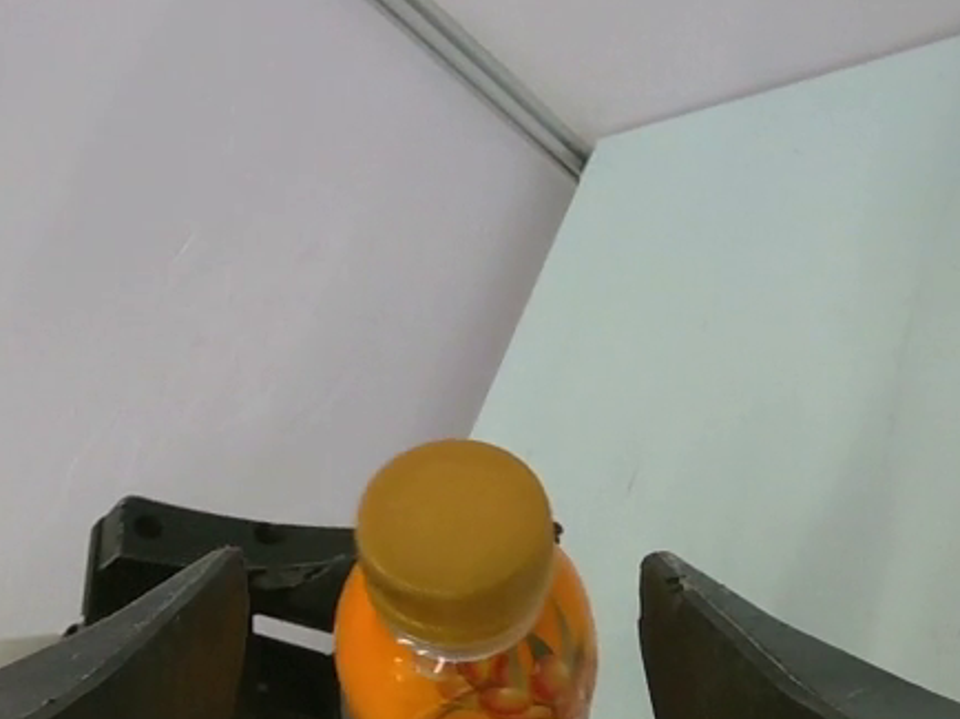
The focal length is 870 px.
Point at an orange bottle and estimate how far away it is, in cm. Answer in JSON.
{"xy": [465, 633], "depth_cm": 16.9}
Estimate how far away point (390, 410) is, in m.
0.923
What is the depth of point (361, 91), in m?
0.861
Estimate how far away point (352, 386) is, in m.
0.896
